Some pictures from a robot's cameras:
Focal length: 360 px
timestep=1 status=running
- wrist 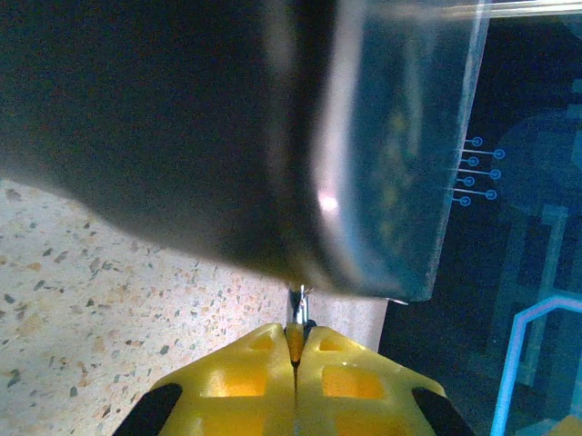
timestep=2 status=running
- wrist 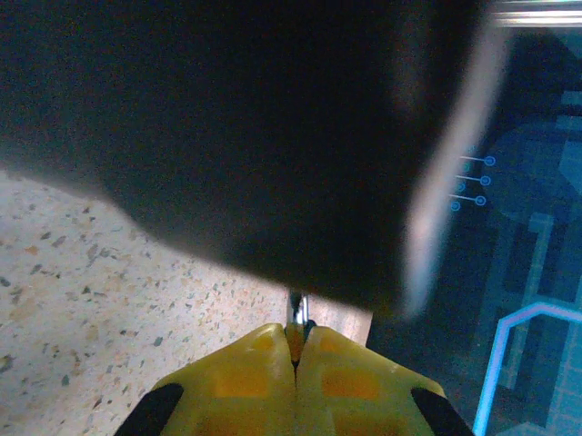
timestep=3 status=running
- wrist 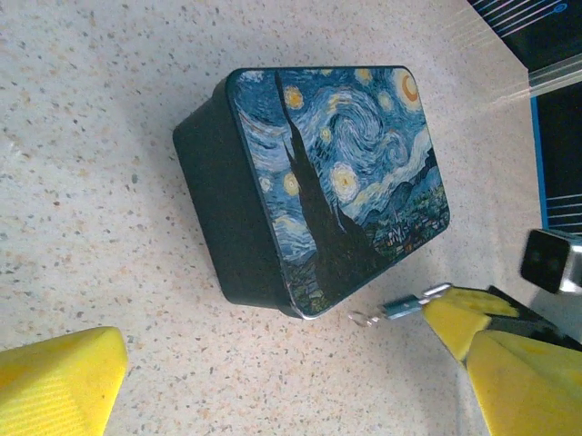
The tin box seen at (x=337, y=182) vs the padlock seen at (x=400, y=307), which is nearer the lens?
the tin box
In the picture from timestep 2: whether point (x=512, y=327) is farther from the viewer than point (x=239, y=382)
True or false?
true
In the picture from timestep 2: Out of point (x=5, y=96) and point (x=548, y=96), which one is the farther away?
point (x=548, y=96)
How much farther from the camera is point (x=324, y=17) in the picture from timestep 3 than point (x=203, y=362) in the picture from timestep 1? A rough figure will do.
10 inches
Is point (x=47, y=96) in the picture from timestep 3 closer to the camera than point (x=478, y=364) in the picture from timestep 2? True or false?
true
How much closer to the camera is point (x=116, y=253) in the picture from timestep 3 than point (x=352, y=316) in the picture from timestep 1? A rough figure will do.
7 inches
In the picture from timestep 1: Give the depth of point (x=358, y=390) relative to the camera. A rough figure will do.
about 3 inches
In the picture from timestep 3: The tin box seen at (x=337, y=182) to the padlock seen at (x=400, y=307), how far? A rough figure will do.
about 8 inches
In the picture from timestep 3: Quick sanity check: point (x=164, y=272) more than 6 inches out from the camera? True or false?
true
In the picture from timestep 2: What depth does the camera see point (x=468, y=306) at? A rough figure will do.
about 24 inches
